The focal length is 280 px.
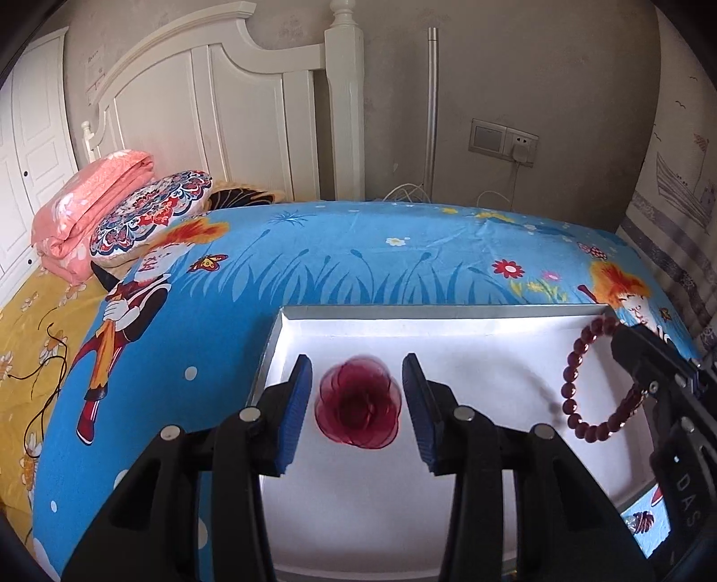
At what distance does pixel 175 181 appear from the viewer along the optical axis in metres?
0.534

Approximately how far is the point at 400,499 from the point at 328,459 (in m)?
0.049

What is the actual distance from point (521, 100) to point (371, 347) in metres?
0.668

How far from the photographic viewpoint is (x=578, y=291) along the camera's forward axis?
0.783 feet

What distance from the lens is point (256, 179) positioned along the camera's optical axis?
2.422ft

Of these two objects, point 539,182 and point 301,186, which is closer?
point 539,182

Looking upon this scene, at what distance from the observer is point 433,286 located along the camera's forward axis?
0.250 metres

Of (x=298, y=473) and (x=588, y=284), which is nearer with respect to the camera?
(x=298, y=473)

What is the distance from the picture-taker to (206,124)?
636 mm

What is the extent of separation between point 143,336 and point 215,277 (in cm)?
10.0

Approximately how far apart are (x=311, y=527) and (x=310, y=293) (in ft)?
0.620

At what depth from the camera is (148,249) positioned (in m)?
0.311

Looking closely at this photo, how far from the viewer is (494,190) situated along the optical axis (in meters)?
0.616

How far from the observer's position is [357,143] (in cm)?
59.5

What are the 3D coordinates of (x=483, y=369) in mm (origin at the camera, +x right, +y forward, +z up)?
(88, 175, -52)

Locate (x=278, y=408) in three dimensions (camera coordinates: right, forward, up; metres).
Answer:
(-0.027, 0.085, -0.038)

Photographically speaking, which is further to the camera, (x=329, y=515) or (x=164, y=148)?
(x=164, y=148)

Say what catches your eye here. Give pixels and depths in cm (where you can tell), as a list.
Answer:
- blurred red fabric rose (357, 404)
- white tray (448, 308): 18.7 cm
